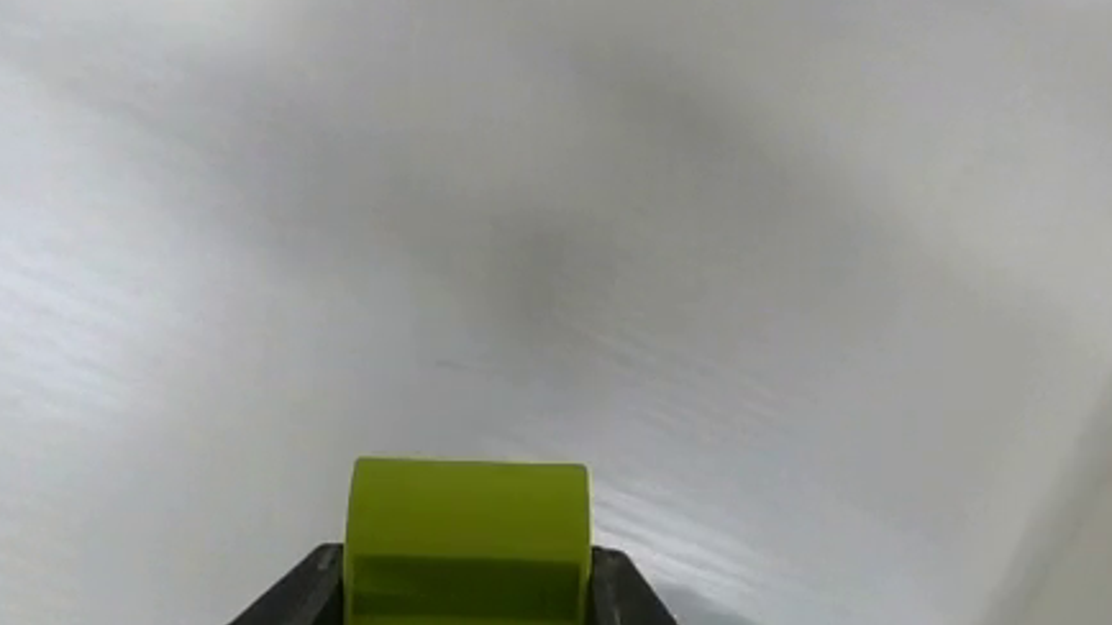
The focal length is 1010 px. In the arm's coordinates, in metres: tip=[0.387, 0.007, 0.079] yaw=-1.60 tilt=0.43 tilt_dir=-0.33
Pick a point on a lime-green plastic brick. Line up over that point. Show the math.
Lime-green plastic brick: pixel (467, 554)
Going straight down, the gripper lands at: (451, 572)
Offset right in the image ≈ 0.001 m
Offset up in the image ≈ 0.012 m
Image right, in the arm's axes = (cos(yaw), sin(yaw)) = (cos(-1.60), sin(-1.60)) = (-0.029, -1.000)
Image up, in the arm's axes = (-sin(yaw), cos(yaw)) = (1.000, -0.029)
Move = offset right × image right + offset up × image up = 0.001 × (-0.029, -1.000) + 0.012 × (1.000, -0.029) = (0.012, -0.001) m
New position = tip + move = (0.387, 0.007) + (0.012, -0.001) = (0.399, 0.006) m
Distance to move = √(0.012² + (-0.001)²) = 0.012 m
Lined up to begin with (within 0.02 m)? 0.012 < 0.02, so yes
